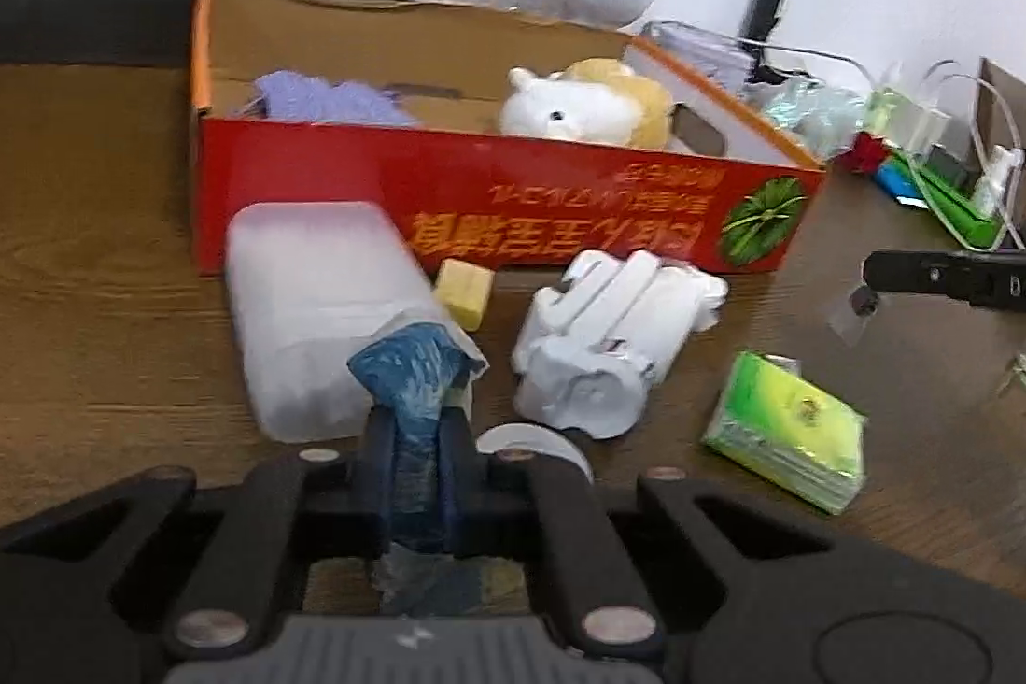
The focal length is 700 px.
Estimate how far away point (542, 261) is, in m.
0.32
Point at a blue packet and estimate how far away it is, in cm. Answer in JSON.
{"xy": [414, 374], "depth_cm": 14.1}
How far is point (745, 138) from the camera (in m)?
0.40
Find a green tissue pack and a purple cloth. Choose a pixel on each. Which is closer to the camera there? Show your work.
Green tissue pack: at (788, 444), depth ≈ 22.6 cm
Purple cloth: at (326, 98), depth ≈ 41.2 cm
Compare the depths: 22.6 < 41.2
Closer: green tissue pack
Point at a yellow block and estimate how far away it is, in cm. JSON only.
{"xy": [466, 294], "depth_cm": 28.1}
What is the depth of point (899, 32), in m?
0.76
